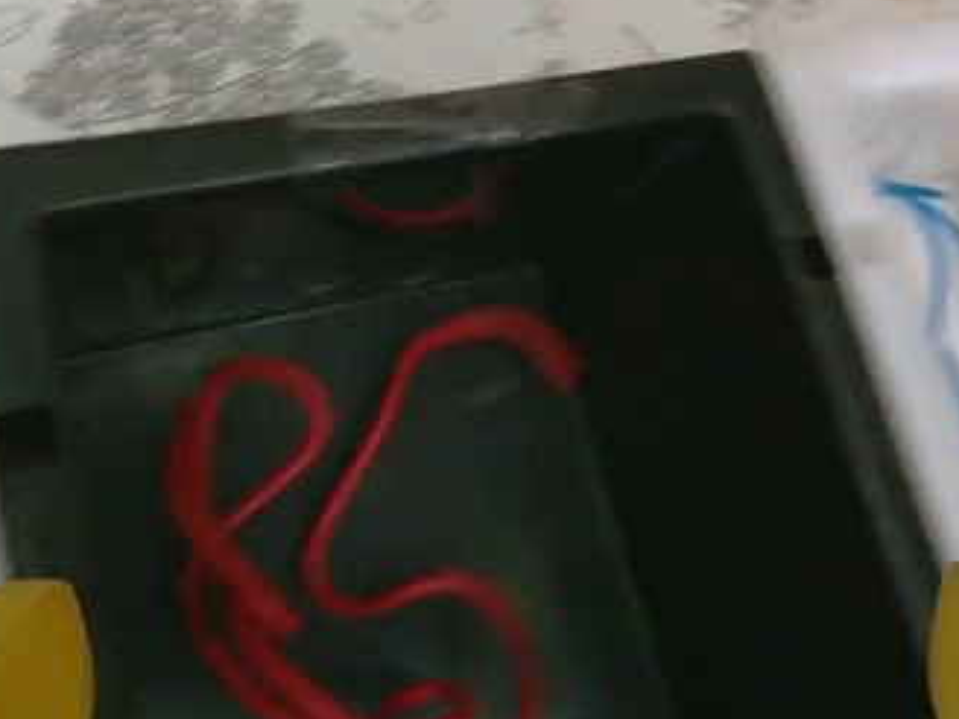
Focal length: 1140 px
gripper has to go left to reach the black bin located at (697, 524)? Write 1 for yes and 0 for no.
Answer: 0
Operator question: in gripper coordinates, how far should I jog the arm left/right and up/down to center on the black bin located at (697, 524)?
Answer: 3.5 cm to the right, then 6.4 cm down
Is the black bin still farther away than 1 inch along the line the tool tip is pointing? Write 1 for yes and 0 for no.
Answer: 1
